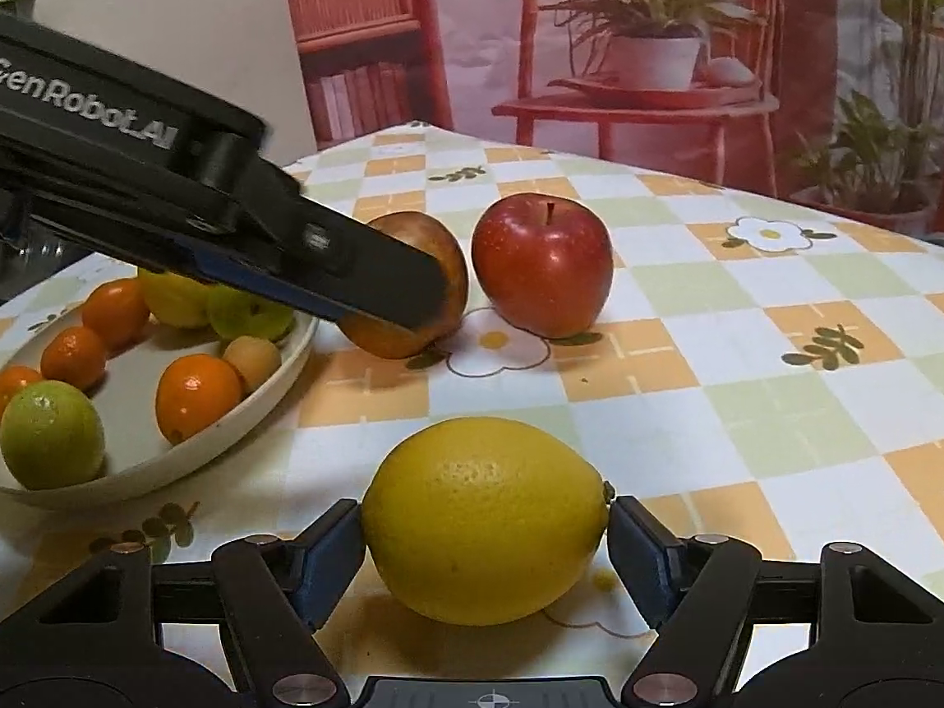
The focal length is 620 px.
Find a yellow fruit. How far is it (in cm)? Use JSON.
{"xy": [484, 516], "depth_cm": 11.9}
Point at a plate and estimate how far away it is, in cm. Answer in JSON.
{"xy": [137, 379], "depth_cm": 28.0}
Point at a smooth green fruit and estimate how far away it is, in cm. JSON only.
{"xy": [51, 431], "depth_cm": 19.1}
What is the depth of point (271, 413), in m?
0.25
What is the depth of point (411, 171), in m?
0.51
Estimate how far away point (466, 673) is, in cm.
15.0
